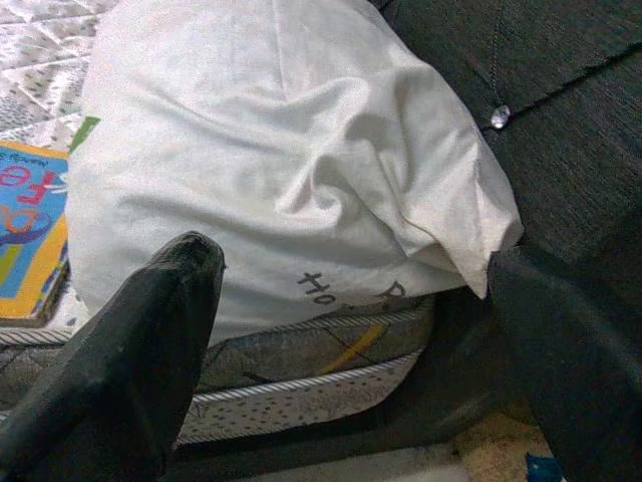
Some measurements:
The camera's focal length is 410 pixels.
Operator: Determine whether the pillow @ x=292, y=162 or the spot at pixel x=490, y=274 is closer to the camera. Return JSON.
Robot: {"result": "spot at pixel x=490, y=274"}
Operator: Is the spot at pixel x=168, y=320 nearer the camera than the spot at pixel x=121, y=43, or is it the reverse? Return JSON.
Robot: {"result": "spot at pixel x=168, y=320"}
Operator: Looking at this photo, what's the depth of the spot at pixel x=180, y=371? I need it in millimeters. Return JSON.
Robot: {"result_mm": 74}
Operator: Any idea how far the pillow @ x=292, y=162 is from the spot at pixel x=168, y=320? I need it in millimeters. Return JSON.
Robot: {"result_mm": 214}
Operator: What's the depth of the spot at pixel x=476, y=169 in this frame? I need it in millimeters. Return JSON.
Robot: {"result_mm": 293}
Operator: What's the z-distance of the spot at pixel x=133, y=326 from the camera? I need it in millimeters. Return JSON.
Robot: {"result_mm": 62}
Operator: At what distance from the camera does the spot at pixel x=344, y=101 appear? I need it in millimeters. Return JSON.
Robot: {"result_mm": 278}
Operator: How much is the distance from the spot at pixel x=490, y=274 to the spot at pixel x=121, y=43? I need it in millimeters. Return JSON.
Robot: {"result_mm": 376}
